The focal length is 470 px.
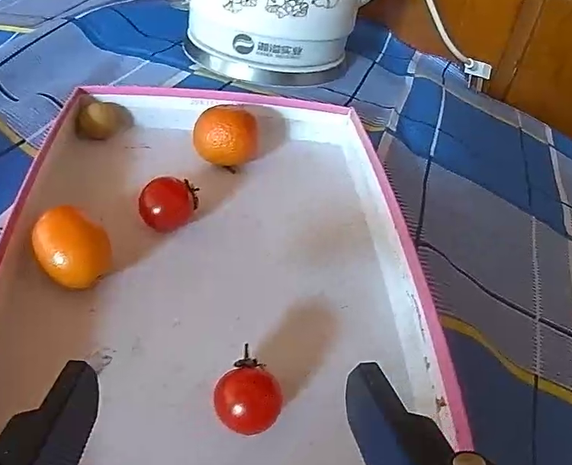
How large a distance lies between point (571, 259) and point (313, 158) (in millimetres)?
214

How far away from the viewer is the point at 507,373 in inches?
8.64

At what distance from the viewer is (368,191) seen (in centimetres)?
27.3

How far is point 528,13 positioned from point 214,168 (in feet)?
1.399

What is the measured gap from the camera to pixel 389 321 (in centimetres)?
22.4

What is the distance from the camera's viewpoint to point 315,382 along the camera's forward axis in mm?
194

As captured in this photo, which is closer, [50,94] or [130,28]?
[50,94]

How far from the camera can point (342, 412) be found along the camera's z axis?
18.6 cm

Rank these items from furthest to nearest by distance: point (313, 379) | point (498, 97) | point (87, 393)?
point (498, 97) > point (313, 379) > point (87, 393)

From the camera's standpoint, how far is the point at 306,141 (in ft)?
1.052

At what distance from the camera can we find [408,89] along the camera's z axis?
0.431 metres

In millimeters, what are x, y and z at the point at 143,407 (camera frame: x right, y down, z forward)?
(-55, 69, 169)

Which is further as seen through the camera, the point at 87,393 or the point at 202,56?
the point at 202,56

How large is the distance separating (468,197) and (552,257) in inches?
3.12

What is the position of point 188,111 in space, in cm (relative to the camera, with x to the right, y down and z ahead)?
(-6.3, -8.0, 29.8)

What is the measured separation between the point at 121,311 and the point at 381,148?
0.217 m

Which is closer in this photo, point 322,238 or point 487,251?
point 322,238

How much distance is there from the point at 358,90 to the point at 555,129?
0.296 m

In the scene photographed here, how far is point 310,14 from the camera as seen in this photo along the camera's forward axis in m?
0.345

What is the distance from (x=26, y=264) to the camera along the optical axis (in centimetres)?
19.2

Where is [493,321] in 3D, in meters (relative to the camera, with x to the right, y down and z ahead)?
(0.119, 0.049, 0.245)

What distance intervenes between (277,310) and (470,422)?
107mm

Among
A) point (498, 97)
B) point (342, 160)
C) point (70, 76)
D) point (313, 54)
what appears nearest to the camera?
point (342, 160)
